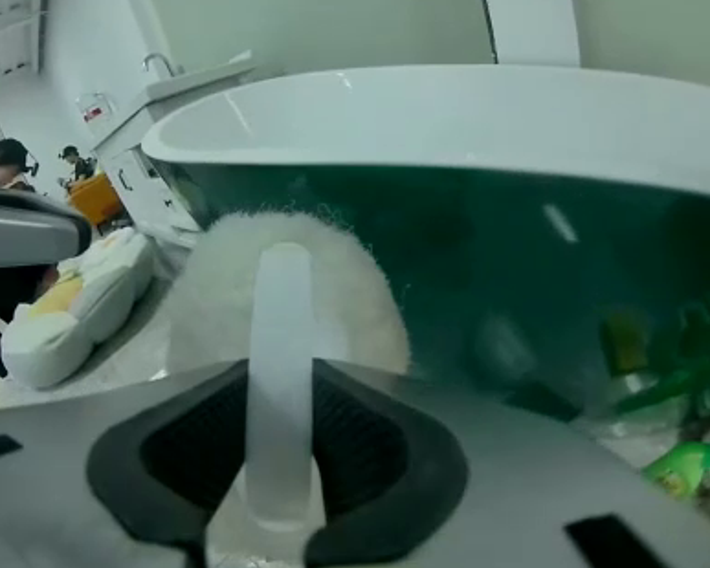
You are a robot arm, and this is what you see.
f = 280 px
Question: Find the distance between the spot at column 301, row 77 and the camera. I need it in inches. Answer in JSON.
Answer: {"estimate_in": 23.7}

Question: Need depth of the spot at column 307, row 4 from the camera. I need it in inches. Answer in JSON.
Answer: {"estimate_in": 25.3}

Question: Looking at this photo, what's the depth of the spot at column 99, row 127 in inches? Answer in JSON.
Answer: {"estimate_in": 51.6}

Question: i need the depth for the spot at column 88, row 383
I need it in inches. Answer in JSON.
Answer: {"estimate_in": 27.6}

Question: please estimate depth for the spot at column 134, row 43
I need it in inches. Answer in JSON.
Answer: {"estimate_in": 31.7}

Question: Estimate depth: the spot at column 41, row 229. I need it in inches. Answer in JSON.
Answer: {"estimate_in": 3.4}

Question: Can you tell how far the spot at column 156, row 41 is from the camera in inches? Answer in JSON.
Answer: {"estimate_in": 32.5}

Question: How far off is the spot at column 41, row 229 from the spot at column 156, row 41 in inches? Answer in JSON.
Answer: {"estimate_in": 64.1}

